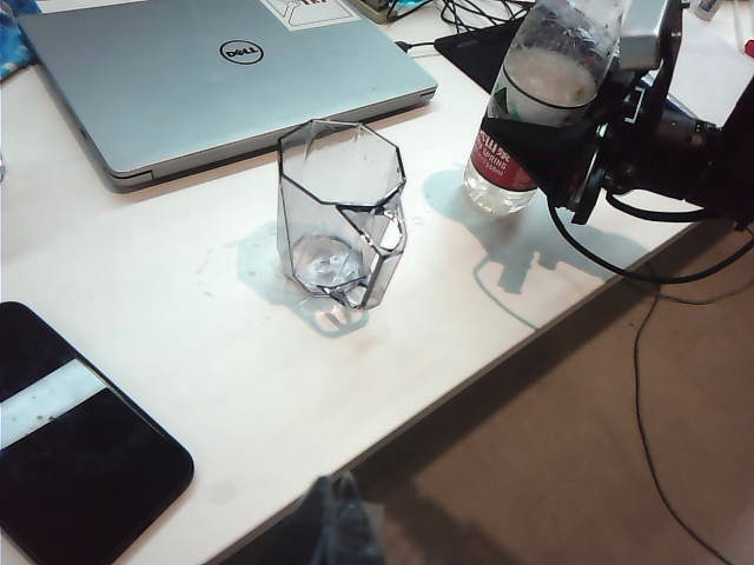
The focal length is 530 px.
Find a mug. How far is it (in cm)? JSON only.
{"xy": [338, 211], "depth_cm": 30.3}
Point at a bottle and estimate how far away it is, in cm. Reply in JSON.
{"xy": [546, 71], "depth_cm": 36.2}
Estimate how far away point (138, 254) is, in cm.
37.7
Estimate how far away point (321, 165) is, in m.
0.353
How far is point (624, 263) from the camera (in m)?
0.475
